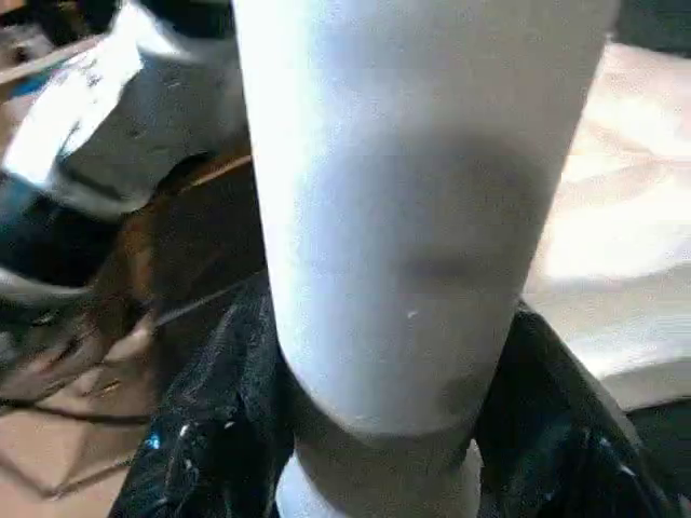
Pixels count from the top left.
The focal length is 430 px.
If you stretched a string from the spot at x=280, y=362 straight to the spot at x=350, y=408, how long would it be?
0.6 in
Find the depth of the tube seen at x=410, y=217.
2.0 in
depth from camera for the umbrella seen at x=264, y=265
no umbrella visible
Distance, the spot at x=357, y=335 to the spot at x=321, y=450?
1.2 in
